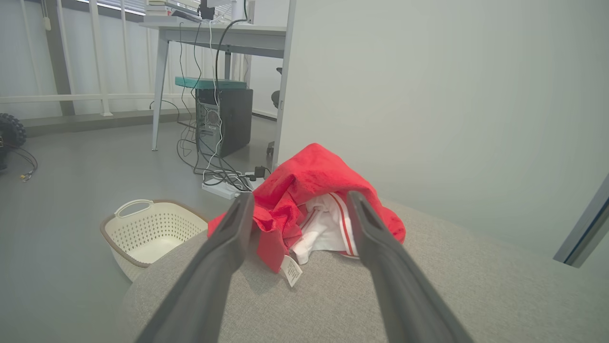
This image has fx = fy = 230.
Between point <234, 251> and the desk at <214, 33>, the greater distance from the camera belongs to the desk at <214, 33>.
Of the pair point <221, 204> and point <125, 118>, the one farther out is point <125, 118>.
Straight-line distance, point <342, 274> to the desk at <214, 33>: 1166 millimetres.
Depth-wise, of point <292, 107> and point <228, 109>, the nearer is point <292, 107>.
